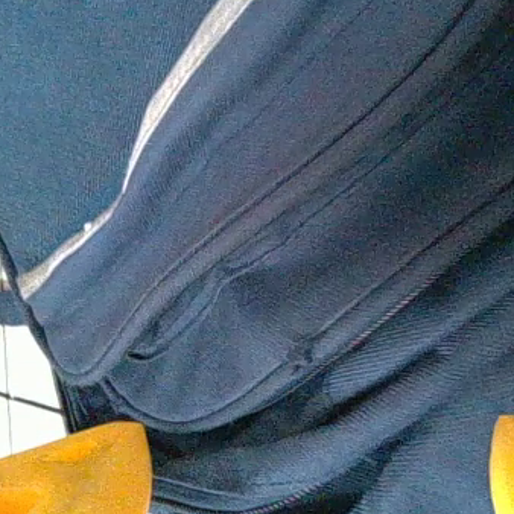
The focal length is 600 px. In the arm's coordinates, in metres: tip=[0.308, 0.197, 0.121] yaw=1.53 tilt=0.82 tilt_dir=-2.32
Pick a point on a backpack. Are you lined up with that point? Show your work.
Backpack: pixel (393, 242)
Spot straight below the gripper: (457, 390)
Gap right in the image ≈ -0.014 m
Gap up in the image ≈ 0.032 m
Image right, in the arm's axes = (cos(yaw), sin(yaw)) = (cos(1.53), sin(1.53)) = (0.041, 0.999)
Image up, in the arm's axes = (-sin(yaw), cos(yaw)) = (-0.999, 0.041)
Move = gap right × image right + gap up × image up = -0.014 × (0.041, 0.999) + 0.032 × (-0.999, 0.041) = (-0.033, -0.013) m
Goal = tip + move = (0.308, 0.197) + (-0.033, -0.013) = (0.275, 0.184) m
Length of the move = √((-0.033)² + (-0.013)²) = 0.035 m
Lined up (within 0.02 m)? 0.035 ≥ 0.02, so no
